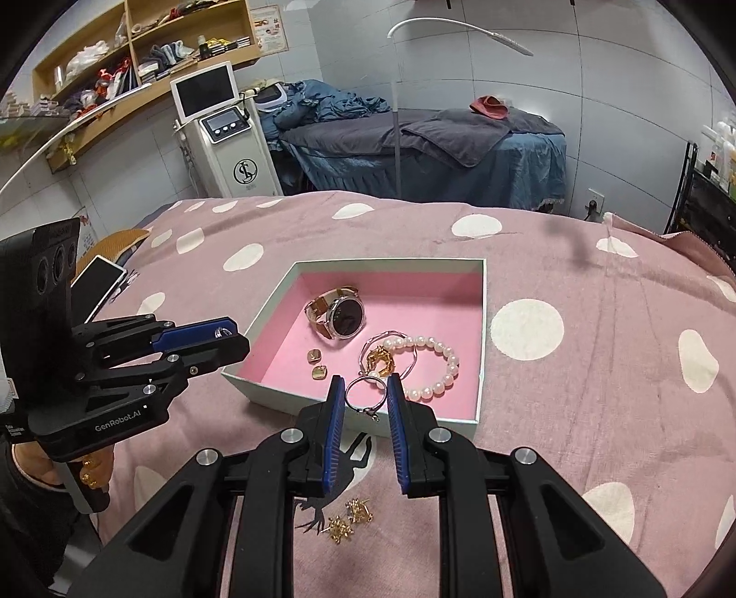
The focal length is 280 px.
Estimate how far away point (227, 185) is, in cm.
120.2
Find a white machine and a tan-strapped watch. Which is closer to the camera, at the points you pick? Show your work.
White machine: pixel (221, 138), depth ≈ 104.3 cm
Tan-strapped watch: pixel (336, 314), depth ≈ 25.0 cm
Depths: 25.0 < 104.3
Closer: tan-strapped watch
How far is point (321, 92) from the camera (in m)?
1.417
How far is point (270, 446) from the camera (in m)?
0.072
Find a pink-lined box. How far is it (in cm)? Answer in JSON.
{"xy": [435, 297], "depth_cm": 27.5}
